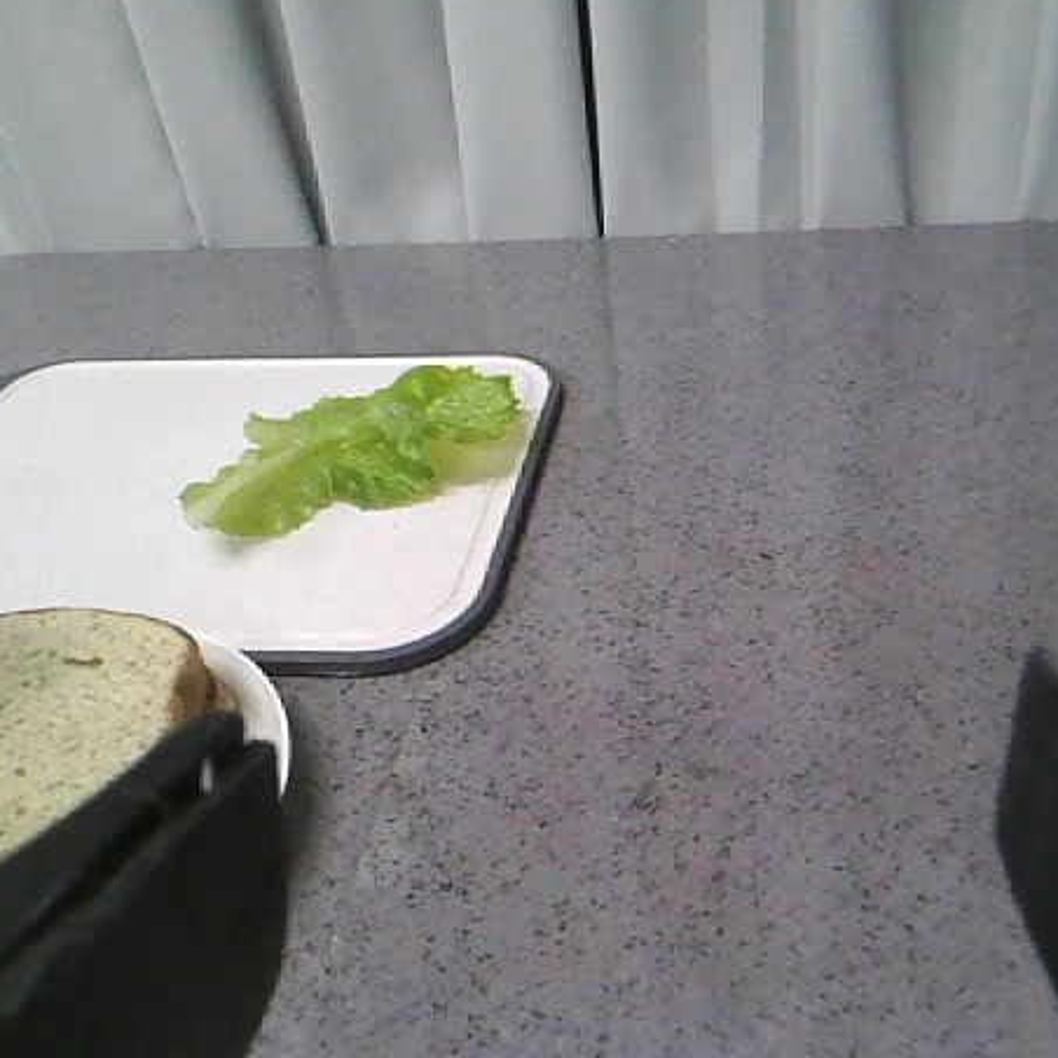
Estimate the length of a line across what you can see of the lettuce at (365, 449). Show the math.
Actual size ~ 15.1 cm
Edge pixels: (184, 503), (518, 404)
Size in pixels = sqrt((518 - 184)**2 + (503 - 404)**2) = 348 px
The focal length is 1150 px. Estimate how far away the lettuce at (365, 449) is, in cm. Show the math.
Depth = focal length * actual size / size in pixels = 1150 * 15.1 / 348 = 49.9 cm
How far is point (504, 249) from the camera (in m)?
0.774
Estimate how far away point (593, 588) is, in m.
0.456
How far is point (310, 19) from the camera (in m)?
0.719
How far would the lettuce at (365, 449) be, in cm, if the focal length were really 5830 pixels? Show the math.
Depth = focal length * actual size / size in pixels = 5830 * 15.1 / 348 = 253.0 cm
